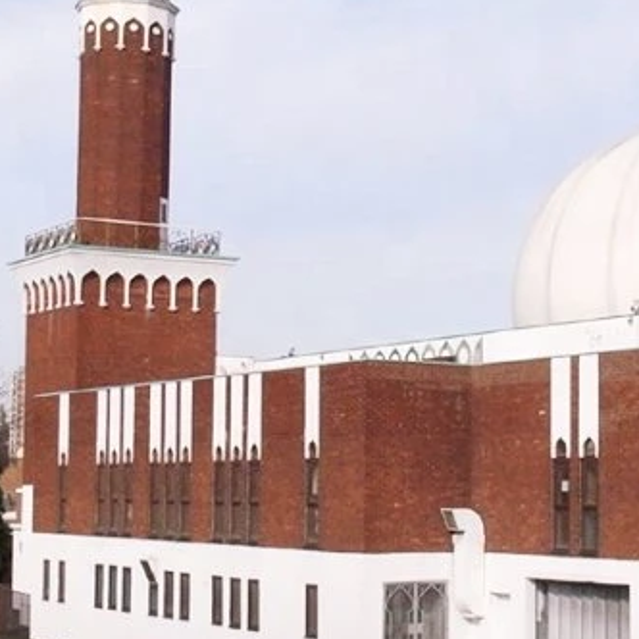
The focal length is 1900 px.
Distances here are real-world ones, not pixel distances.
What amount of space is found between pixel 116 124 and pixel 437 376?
1661cm

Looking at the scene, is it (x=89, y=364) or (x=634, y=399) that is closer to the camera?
(x=634, y=399)

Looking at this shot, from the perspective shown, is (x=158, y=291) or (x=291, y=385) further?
(x=158, y=291)

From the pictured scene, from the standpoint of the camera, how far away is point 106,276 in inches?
2017

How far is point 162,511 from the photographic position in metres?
46.7

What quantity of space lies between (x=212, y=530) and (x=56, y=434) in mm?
10244

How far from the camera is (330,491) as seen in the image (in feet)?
128

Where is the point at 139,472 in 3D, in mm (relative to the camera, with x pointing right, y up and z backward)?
(-4499, -3820, -48041)

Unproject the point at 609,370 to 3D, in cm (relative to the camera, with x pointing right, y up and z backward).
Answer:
(536, -95, -3503)

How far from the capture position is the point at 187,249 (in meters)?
52.3

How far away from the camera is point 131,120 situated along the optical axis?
52.1 meters

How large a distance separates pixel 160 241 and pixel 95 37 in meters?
5.95

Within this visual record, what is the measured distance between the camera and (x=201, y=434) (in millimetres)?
44869

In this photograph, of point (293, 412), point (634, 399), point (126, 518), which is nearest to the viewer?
point (634, 399)

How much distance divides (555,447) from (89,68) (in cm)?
2150

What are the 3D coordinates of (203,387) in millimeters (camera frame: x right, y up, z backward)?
(-2724, -1594, -44773)

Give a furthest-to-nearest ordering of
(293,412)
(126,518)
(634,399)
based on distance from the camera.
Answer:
1. (126,518)
2. (293,412)
3. (634,399)

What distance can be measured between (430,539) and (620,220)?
756 cm

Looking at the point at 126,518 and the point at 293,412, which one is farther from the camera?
the point at 126,518

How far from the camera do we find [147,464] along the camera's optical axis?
4761 cm

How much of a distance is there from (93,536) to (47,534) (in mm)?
3238

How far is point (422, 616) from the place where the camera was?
3873 centimetres

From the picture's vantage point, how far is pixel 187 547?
45.3 m
